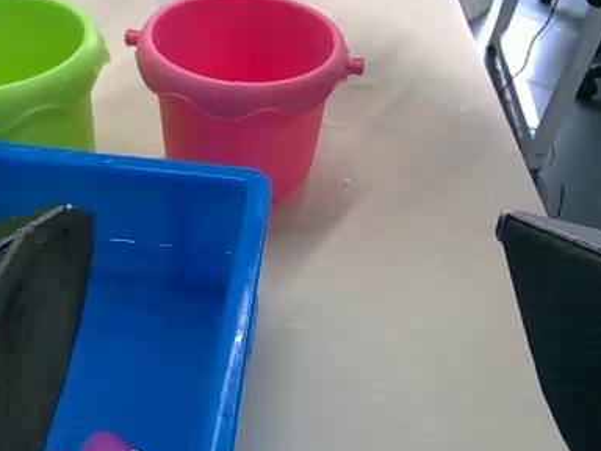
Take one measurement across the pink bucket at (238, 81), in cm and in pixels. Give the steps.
True span ~ 12.0 cm
Opposite edges: (126, 36), (322, 115)
Span in pixels = sqrt((322 - 126)**2 + (115 - 36)**2) = 211 px
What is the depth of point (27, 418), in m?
0.069
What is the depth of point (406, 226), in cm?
38.4
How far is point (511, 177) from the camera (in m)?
0.429
